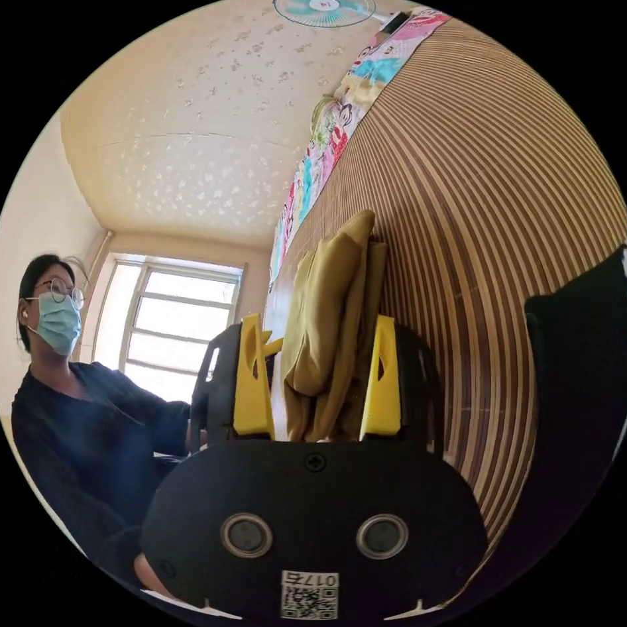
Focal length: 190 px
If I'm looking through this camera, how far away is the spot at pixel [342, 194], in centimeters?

Depth: 38 centimetres.

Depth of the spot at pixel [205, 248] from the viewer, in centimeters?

Looks like 193 centimetres.

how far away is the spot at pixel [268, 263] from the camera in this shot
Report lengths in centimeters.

Close to 209 centimetres.

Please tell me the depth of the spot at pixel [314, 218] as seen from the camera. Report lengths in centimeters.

That's 57 centimetres.

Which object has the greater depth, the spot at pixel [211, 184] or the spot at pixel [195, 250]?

I think the spot at pixel [195, 250].

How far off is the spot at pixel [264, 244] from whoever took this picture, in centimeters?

Maybe 204 centimetres.

